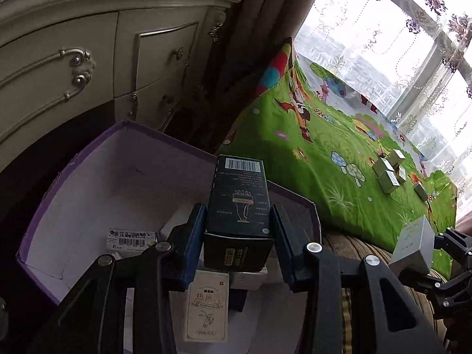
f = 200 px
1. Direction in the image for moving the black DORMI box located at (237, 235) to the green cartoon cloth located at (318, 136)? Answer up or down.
up
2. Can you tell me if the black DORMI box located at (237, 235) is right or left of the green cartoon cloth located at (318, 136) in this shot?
left
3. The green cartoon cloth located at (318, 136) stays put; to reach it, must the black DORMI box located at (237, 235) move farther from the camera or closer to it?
farther
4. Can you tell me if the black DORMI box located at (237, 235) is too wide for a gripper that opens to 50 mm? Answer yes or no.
no
